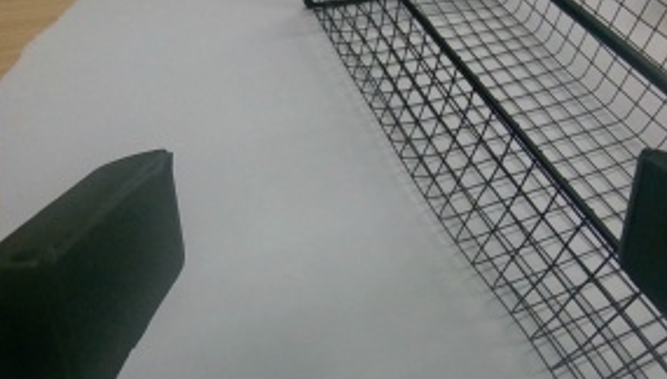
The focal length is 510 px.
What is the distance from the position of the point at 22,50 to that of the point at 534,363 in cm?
33.6

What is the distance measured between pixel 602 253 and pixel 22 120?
0.29 metres

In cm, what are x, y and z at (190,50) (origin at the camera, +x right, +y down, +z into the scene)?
(-8.4, -8.3, 30.7)

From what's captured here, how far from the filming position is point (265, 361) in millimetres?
192

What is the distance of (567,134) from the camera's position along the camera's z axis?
0.910 feet

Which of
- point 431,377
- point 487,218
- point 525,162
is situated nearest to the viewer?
point 431,377

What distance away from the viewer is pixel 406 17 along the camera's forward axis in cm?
34.5

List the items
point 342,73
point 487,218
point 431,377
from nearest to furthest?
point 431,377
point 487,218
point 342,73

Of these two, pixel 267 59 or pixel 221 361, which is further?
pixel 267 59

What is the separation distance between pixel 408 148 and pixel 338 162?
0.127 feet

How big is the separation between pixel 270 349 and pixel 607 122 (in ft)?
0.74

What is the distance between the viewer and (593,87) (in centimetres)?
30.6

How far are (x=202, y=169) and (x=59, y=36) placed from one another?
0.14 m

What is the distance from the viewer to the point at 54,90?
0.28m

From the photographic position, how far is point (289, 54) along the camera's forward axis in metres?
0.31

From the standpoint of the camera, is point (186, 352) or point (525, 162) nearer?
point (186, 352)

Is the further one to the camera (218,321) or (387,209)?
(387,209)

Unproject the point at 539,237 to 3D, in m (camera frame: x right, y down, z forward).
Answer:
(0.097, 0.022, 0.232)

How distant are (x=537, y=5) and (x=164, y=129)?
277 millimetres

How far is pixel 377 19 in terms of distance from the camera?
34.2cm

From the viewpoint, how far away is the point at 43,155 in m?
0.25

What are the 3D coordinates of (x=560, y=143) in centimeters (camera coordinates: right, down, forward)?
(12.5, -2.5, 27.1)

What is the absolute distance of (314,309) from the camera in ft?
0.67
